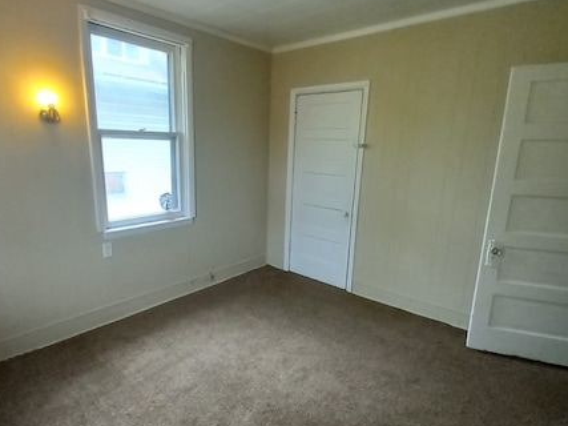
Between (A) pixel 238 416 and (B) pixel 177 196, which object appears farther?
(B) pixel 177 196

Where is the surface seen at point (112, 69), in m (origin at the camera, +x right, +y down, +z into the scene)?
(-1.39, -1.15, 2.61)

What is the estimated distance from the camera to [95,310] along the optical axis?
2.66 metres

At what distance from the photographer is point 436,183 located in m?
3.01

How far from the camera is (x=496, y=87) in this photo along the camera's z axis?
8.78 feet

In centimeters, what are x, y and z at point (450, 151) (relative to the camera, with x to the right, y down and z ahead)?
(137, -52, 291)

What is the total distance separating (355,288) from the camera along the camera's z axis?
141 inches

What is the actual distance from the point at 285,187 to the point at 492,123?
2078 mm

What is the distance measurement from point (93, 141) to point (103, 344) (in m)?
1.56

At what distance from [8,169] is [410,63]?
322cm

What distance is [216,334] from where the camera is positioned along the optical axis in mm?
2674

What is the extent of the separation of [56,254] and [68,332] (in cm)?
64

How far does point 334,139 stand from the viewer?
354cm

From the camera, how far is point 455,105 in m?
2.85

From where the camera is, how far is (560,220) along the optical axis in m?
2.40

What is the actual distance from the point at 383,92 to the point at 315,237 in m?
1.64

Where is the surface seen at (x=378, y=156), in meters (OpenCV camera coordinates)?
(0.89, -0.54, 3.28)

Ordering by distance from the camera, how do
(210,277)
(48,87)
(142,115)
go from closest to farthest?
1. (48,87)
2. (142,115)
3. (210,277)

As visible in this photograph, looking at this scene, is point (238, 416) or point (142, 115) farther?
point (142, 115)

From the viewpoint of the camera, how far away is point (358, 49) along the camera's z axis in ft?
10.7

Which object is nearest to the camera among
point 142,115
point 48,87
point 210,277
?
point 48,87

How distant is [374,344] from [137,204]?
235cm
